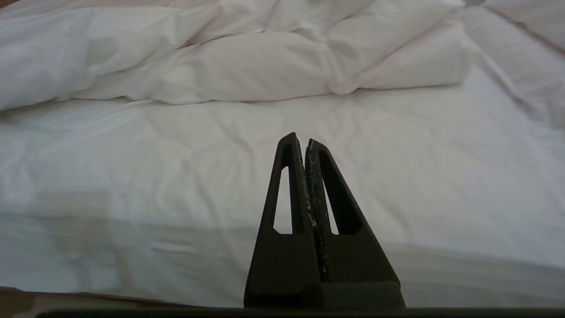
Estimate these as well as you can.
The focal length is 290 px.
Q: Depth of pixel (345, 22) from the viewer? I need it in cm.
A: approx. 58 centimetres
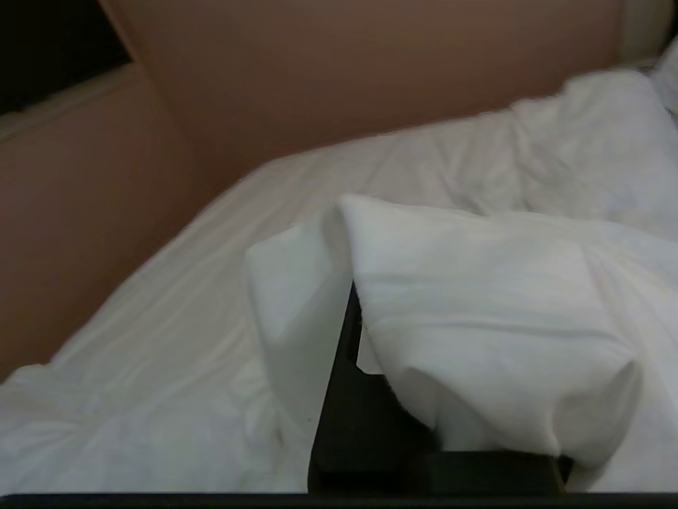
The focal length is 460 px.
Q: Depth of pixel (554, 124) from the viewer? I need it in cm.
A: approx. 135 centimetres
